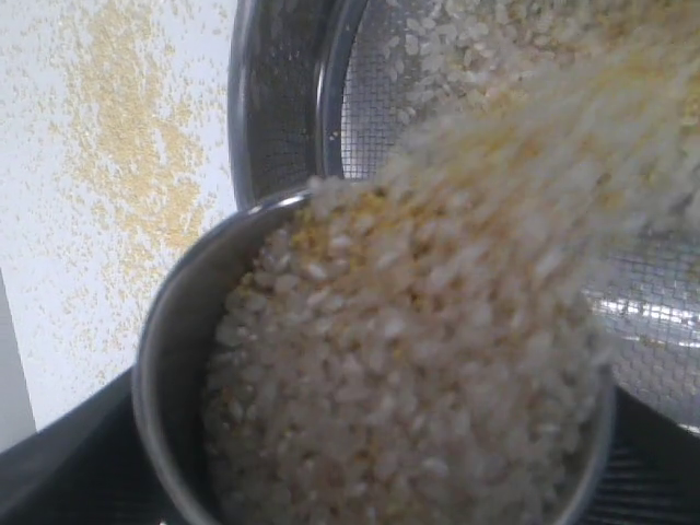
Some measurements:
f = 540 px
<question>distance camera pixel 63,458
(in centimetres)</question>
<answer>6.3 centimetres</answer>
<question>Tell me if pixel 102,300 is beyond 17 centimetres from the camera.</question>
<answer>yes</answer>
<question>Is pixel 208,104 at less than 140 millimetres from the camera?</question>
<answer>no</answer>
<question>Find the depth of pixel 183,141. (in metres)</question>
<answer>0.279 metres</answer>
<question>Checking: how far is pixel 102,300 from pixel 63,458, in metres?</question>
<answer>0.338 metres</answer>
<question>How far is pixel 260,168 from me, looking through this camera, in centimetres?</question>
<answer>18.2 centimetres</answer>
